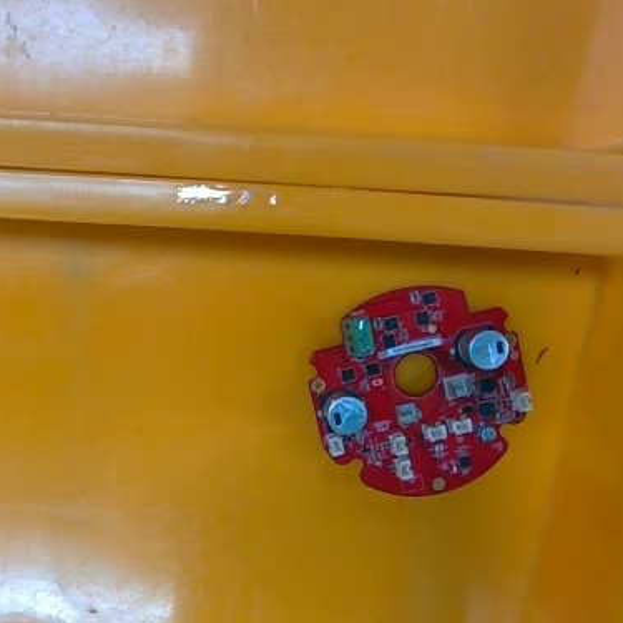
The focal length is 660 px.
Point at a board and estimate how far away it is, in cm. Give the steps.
Location: (417, 389)
Endpoints: (314, 412), (524, 370)
Apparent size = √((524 − 314)² + (412 − 370)²) = 214 px
Real size ≈ 9.1 cm
Distance = focal length × real size ÷ apparent size = 660 × 9.1 ÷ 214 = 28.1 cm
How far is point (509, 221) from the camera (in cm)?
20.6
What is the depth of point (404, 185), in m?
0.20
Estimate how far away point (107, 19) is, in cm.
24.8
